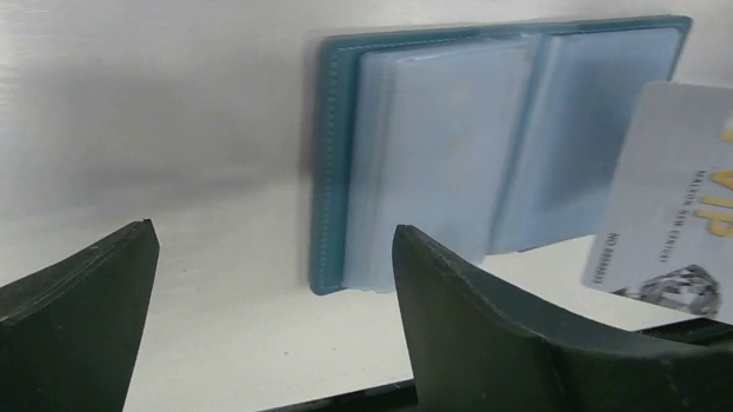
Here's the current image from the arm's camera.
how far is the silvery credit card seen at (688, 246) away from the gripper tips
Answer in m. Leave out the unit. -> 0.138
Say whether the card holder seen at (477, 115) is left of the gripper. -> no
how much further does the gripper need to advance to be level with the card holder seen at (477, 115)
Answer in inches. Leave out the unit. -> 1.8
